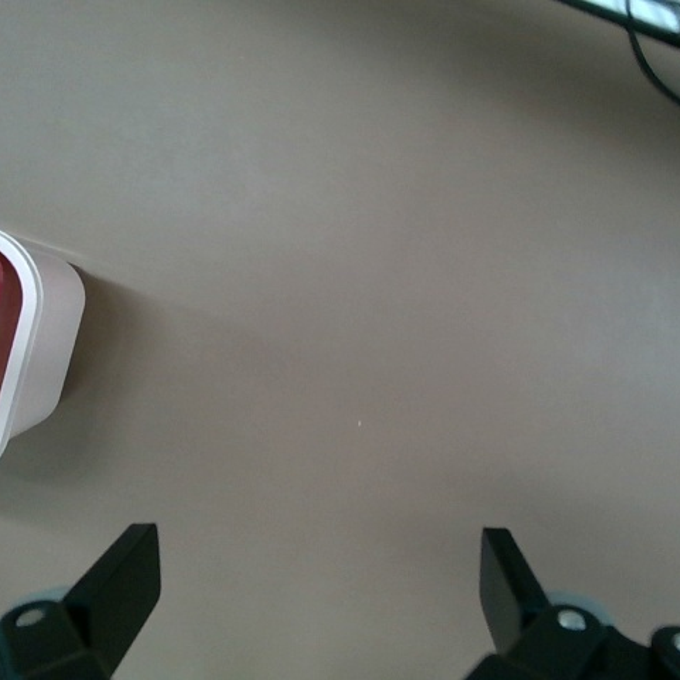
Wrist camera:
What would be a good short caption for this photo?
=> Robot gripper above a nearly empty surface
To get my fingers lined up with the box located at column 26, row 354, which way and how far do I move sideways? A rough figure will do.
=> left: 11 inches
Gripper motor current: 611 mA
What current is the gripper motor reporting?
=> 611 mA
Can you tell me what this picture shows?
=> A mostly bare, plain grayish surface with black gripper fingers at the bottom, part of a white rounded container with a red interior at the left, and a dark cable at the top right.
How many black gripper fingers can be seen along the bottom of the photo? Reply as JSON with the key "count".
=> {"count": 2}
